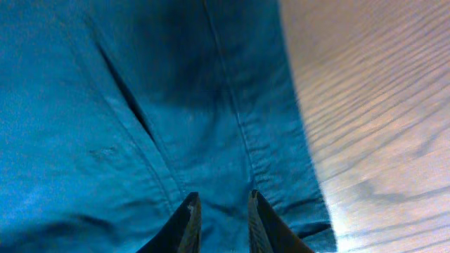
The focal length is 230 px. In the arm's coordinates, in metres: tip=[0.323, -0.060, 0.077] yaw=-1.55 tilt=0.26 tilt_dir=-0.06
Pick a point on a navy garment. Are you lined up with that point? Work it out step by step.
Navy garment: at (149, 111)
Where the gripper would land: (221, 151)
Error right in the picture ≈ -0.053 m
Error up in the picture ≈ 0.032 m
Picture right, in the arm's axes = (cos(yaw), sin(yaw)) = (cos(-1.55), sin(-1.55)) = (0.021, -1.000)
Picture up, in the arm's axes = (-sin(yaw), cos(yaw)) = (1.000, 0.021)
Move = error right × picture right + error up × picture up = -0.053 × (0.021, -1.000) + 0.032 × (1.000, 0.021) = (0.031, 0.054) m
New position = tip + move = (0.323, -0.060) + (0.031, 0.054) = (0.354, -0.006) m
Distance to move = √(0.031² + 0.054²) = 0.062 m
Lined up (within 0.02 m)? 0.062 ≥ 0.02, so no
